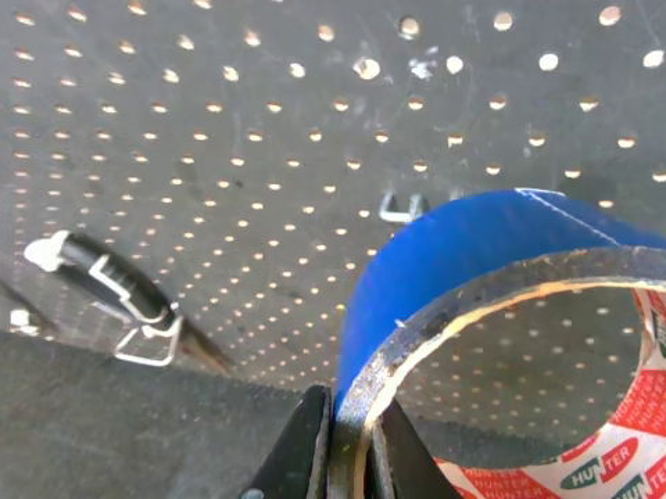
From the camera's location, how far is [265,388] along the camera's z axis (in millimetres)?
399

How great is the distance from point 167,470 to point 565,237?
0.399 meters

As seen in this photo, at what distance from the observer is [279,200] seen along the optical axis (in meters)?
0.209

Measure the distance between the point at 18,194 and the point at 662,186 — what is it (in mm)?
316

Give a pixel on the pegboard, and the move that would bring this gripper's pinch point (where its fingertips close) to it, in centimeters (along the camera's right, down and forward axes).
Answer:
(156, 97), offset (-7.4, -9.2, 8.5)

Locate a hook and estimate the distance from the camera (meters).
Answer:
(394, 209), 0.193 meters

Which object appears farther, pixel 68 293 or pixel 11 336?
pixel 11 336

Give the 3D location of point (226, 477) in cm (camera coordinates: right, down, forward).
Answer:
(-8.5, 18.3, 36.3)

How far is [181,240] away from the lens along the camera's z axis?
0.257m

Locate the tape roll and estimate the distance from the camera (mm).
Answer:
[504,257], 70 mm

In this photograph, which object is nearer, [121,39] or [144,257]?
[121,39]

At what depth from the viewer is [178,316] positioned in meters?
0.333

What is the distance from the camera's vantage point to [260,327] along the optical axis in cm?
31.6

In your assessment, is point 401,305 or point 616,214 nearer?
point 401,305

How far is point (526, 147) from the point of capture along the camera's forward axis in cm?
15.2

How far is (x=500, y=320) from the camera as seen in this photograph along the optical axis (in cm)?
22.8

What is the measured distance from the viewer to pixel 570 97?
5.28 inches

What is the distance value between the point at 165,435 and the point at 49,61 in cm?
31.9

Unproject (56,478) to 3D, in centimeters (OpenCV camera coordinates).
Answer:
(-24.1, 20.1, 40.0)

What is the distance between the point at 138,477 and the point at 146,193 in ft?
0.901
